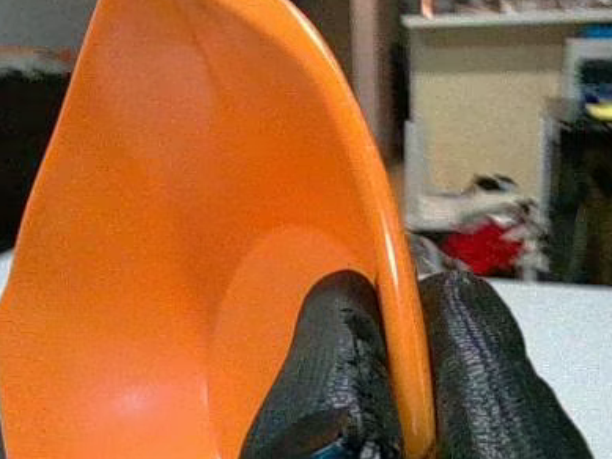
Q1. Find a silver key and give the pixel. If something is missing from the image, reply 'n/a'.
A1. n/a

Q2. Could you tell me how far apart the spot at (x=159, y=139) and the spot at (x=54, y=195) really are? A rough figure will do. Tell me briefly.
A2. The spot at (x=159, y=139) and the spot at (x=54, y=195) sit about 4 centimetres from each other.

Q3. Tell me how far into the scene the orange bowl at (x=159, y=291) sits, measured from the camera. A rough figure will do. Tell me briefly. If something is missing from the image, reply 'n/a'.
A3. The distance from the camera to the orange bowl at (x=159, y=291) is 19 centimetres.

